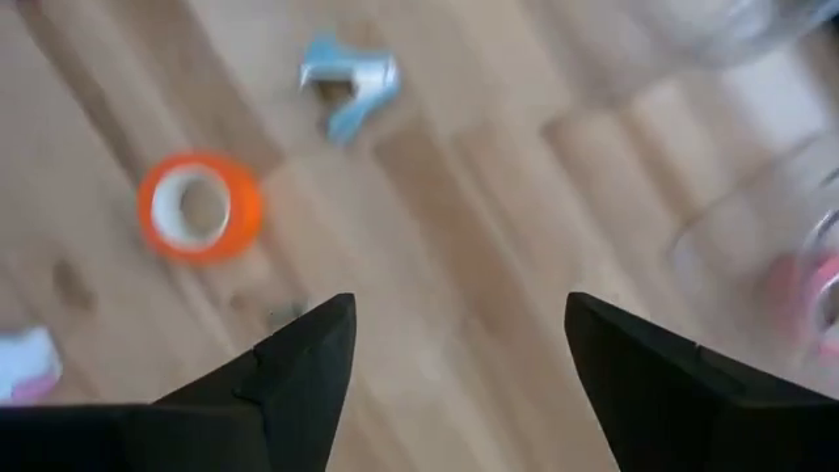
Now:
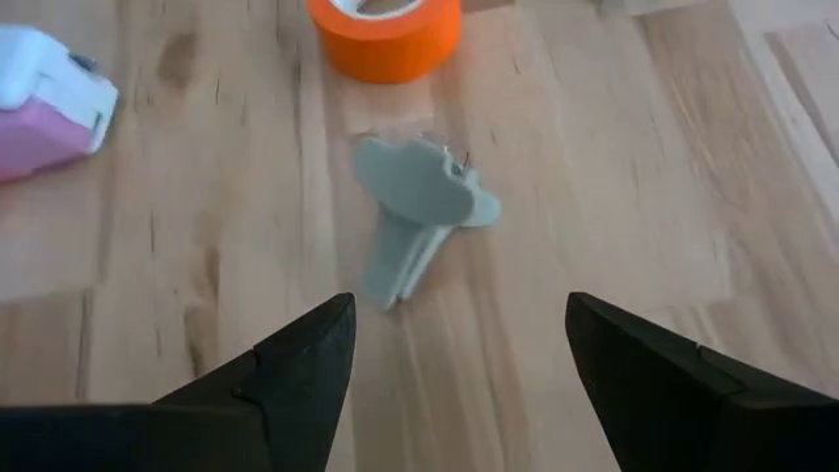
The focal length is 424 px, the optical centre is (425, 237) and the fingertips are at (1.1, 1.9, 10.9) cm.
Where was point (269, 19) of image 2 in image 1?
[122, 233]
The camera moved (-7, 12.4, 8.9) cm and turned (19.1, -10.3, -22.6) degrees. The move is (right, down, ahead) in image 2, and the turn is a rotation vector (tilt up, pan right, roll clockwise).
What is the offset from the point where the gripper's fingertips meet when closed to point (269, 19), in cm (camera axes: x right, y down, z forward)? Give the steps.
In image 1: (122, 233)
Lens distortion: small
Without the rotation = (122, 233) rotated by (-19.1, 10.3, 22.6) degrees = (218, 274)
Disparity in y = 274 − 19 = 255 px
Pixels from centre = 274 − 237 = 37 px
Depth = (focal length × move down − pixels from centre × move ahead) ÷ disparity = (424 × 12.4 − 37 × 8.9) ÷ 255 = (5257.6 − 329.3) ÷ 255 = 4928.3 ÷ 255 = 19.3 cm
Right of the camera = (x − centre x) × depth ÷ focal length = (269 − 425) × 19.3 ÷ 424 = -7.1 cm
Down from the camera = (y − centre y) × depth ÷ focal length = (19 − 237) × 19.3 ÷ 424 = -9.9 cm
Offset = (right, down, depth) − fingertips = (-7.1, -9.9, 19.3) − (1.1, 1.9, 10.9) = (-8.2, -11.8, 8.4) cm
If I closed now, would that point be between the fingertips? no
